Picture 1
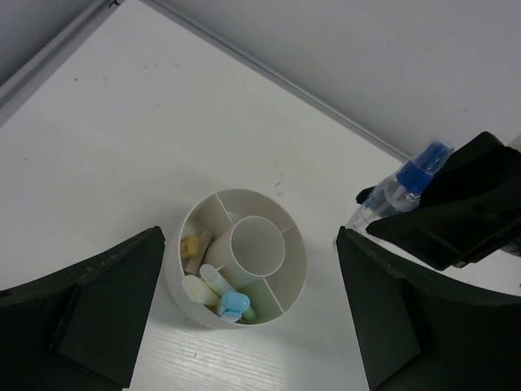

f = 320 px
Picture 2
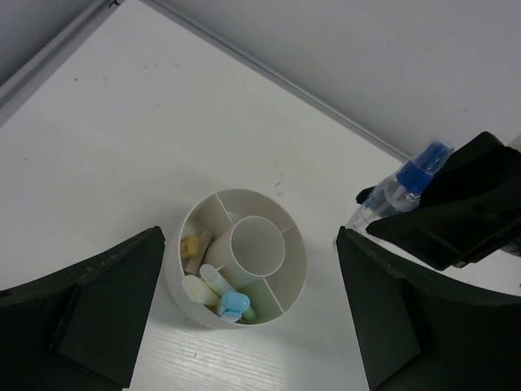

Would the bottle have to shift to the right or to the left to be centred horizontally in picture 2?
left
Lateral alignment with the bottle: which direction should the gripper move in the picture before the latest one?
right
